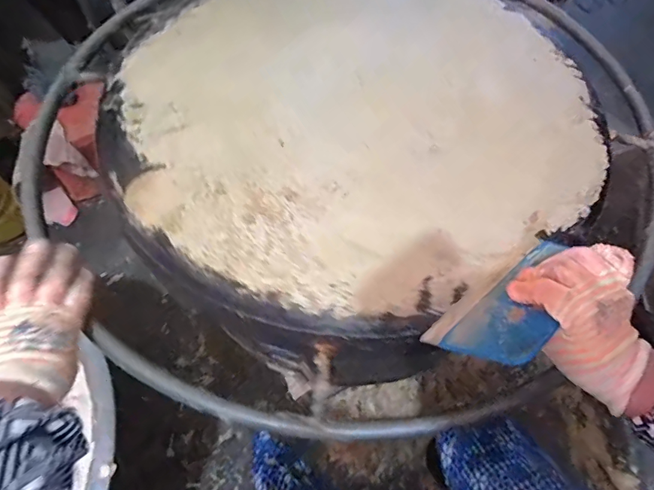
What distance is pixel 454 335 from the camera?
384mm

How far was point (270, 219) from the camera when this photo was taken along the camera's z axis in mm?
469

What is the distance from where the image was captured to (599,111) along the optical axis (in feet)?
1.79

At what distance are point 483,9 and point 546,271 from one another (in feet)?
1.61

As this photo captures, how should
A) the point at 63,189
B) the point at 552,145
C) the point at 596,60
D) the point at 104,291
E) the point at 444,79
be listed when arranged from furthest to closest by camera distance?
the point at 63,189
the point at 104,291
the point at 596,60
the point at 444,79
the point at 552,145

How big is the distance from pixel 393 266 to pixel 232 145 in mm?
239

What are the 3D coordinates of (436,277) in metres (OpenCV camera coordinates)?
(0.113, 0.034, 0.437)

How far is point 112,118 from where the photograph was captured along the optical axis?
1.782 ft

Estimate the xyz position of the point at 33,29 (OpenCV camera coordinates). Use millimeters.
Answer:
(-747, -556, 1173)

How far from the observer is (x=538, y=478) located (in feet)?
1.34

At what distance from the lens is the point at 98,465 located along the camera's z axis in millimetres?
499

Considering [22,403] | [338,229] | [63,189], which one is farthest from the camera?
[63,189]

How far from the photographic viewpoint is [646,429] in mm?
310

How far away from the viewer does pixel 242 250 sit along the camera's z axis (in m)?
0.45

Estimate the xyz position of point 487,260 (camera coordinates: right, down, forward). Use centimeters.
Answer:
(17.0, 1.6, 44.3)

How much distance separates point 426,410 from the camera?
884 millimetres

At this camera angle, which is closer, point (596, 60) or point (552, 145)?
point (552, 145)

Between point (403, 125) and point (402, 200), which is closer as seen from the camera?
point (402, 200)

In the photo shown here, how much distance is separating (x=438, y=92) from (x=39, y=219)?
19.61 inches

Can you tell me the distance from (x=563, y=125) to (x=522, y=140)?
73 millimetres

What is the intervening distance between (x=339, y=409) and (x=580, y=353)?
2.071 ft

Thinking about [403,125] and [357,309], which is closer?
[357,309]

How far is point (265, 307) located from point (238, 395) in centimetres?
56.4
